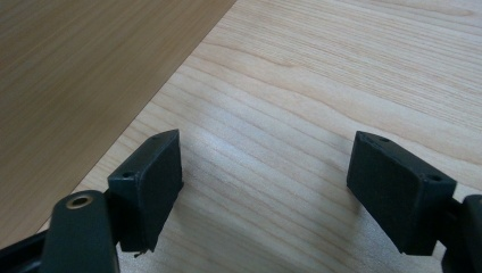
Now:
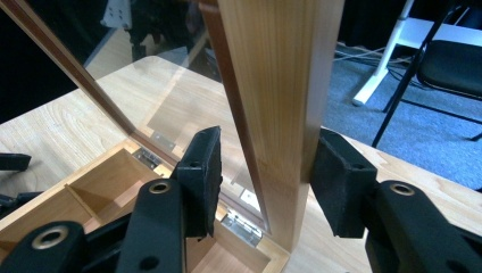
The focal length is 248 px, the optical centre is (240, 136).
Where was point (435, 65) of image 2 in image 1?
out of view
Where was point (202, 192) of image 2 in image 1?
on the gripper
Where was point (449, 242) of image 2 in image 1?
on the gripper
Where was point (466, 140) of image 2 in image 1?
out of view
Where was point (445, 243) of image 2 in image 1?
on the gripper
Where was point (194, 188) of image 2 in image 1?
on the gripper
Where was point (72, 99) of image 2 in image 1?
out of view
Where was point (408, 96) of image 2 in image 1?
out of view
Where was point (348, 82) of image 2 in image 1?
out of view
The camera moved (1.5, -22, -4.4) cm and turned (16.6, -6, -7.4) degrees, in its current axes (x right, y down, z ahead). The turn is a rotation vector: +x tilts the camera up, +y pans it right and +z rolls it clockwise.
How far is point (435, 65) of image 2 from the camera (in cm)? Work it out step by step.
Same point in image 1: out of view, so can't triangulate
Estimated depth ~ 87.8 cm
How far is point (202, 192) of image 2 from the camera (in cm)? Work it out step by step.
Same point in image 1: it moves with the camera, so can't triangulate
Estimated depth ~ 7.5 cm
